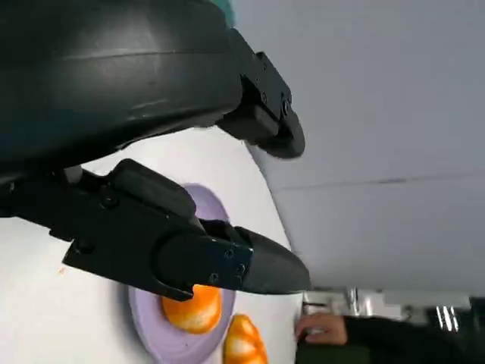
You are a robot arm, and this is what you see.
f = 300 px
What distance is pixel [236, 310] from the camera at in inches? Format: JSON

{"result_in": 16.3}

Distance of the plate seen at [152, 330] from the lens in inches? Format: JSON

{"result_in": 10.5}

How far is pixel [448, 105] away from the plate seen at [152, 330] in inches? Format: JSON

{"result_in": 18.3}

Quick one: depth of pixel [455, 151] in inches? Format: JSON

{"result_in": 17.9}

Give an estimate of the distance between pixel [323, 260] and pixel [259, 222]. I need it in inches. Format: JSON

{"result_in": 9.3}

